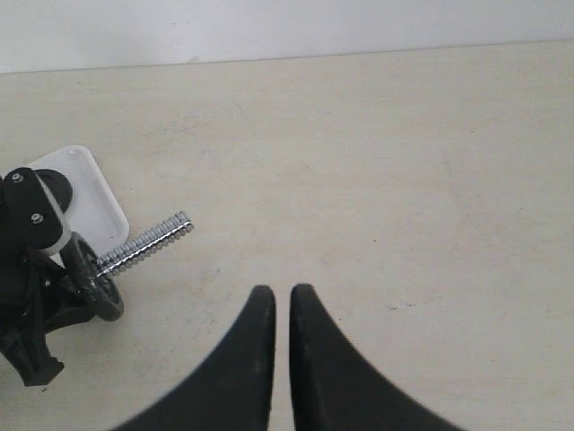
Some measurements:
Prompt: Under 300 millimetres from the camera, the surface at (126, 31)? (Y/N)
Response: N

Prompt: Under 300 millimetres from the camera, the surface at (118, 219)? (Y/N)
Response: N

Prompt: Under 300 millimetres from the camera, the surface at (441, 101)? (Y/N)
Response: N

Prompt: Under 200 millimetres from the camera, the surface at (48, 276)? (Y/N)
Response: N

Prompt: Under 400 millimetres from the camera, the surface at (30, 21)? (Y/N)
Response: N

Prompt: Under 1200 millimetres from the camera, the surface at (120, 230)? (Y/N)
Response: Y

